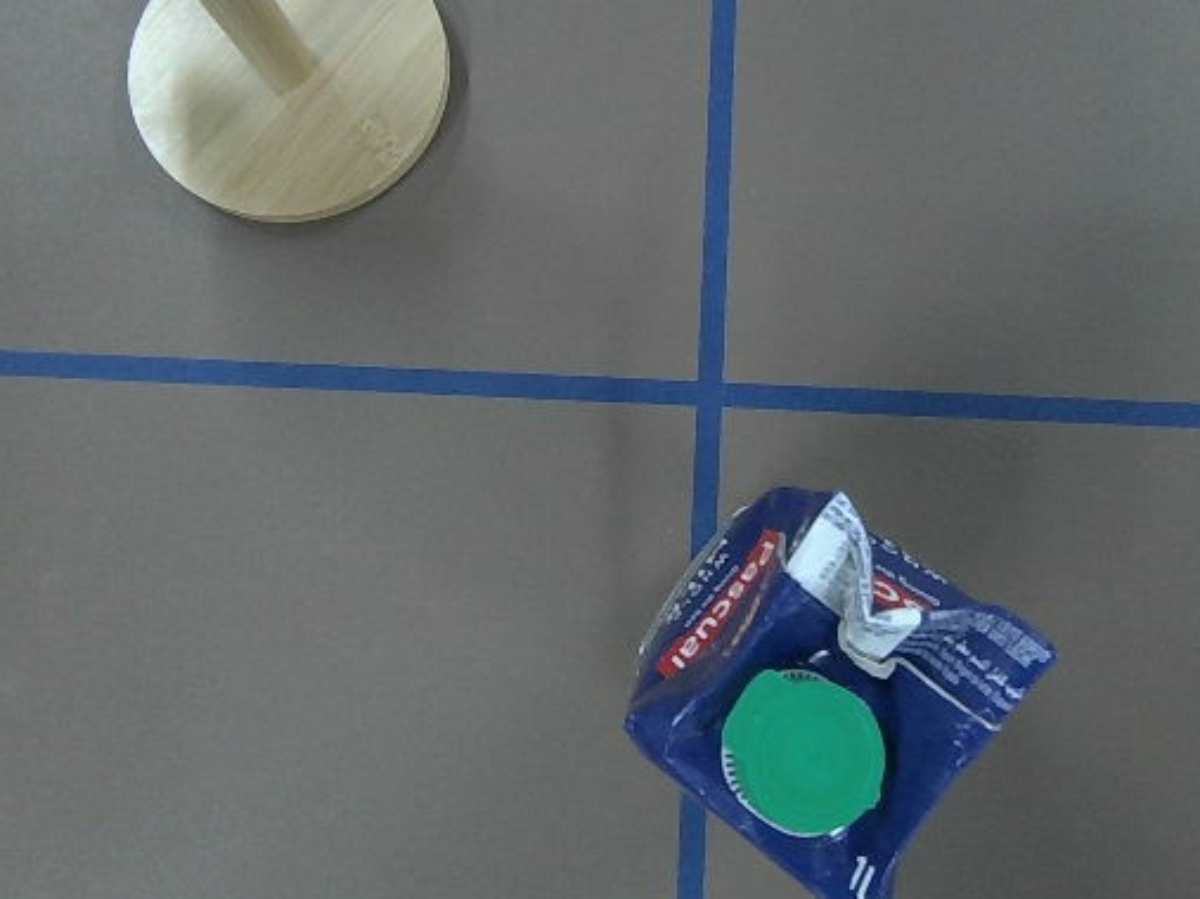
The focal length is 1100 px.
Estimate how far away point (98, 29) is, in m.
0.448
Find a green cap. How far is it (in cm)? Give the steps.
Position in the image: (803, 746)
Edges: (728, 717), (878, 792)
Apparent size = sqrt((878 - 728)**2 + (792 - 717)**2) = 168 px
Real size ~ 3.4 cm
Distance = focal length * real size / apparent size = 1100 * 3.4 / 168 = 22.3 cm
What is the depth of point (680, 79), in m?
0.447
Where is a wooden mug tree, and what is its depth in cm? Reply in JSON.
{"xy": [287, 67], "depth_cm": 41.6}
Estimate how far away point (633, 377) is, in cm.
42.9
